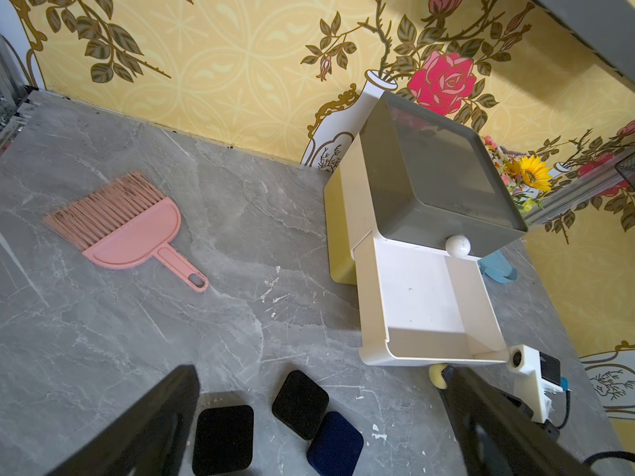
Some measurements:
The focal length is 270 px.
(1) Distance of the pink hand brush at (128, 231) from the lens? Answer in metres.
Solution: Around 0.351m.
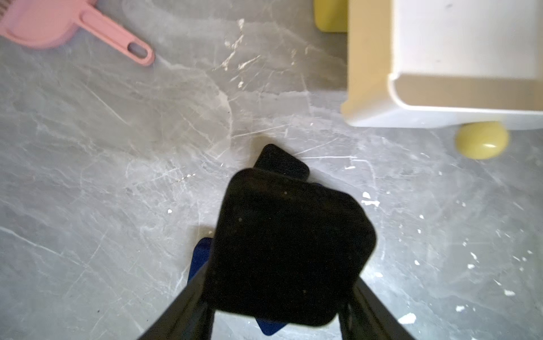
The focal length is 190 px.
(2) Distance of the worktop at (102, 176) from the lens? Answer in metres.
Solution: Around 0.206m.
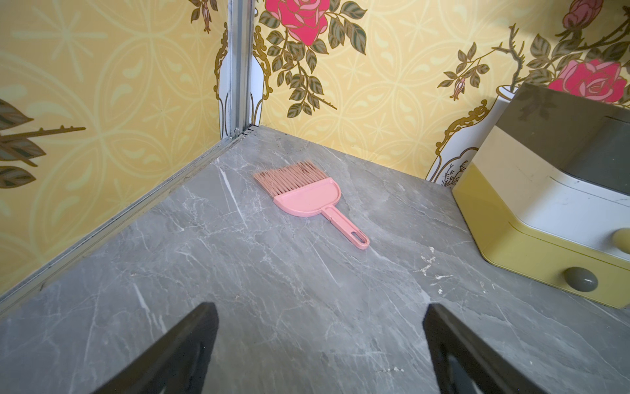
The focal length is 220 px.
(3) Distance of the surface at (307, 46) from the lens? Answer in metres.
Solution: Around 0.450m.
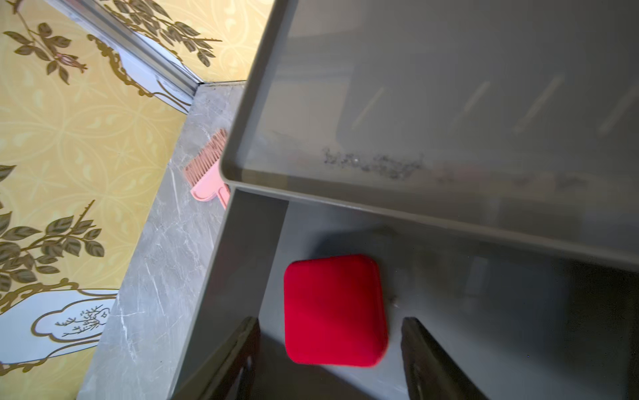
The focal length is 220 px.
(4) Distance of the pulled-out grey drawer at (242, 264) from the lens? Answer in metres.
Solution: Around 0.146m.
